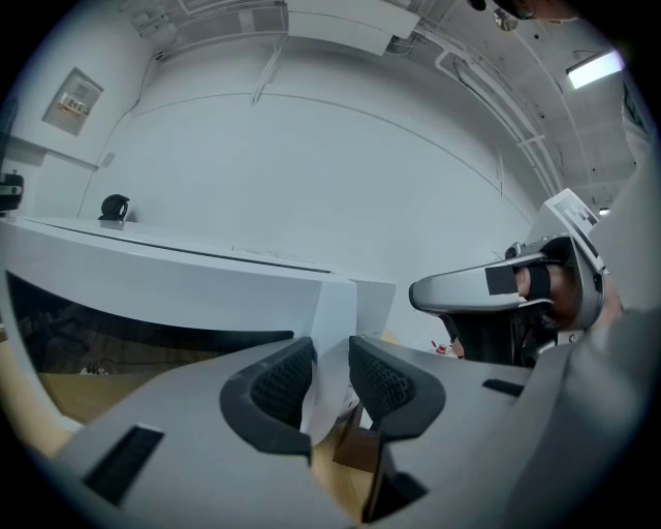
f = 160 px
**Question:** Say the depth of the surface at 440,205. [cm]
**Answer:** 112.4 cm

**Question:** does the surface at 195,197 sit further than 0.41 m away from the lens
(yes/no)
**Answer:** yes

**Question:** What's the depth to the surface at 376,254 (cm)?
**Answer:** 106.3 cm

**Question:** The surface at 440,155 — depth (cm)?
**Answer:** 110.6 cm

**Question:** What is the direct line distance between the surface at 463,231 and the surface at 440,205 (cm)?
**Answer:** 36.6 cm

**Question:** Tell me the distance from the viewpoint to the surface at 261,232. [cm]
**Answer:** 94.6 cm

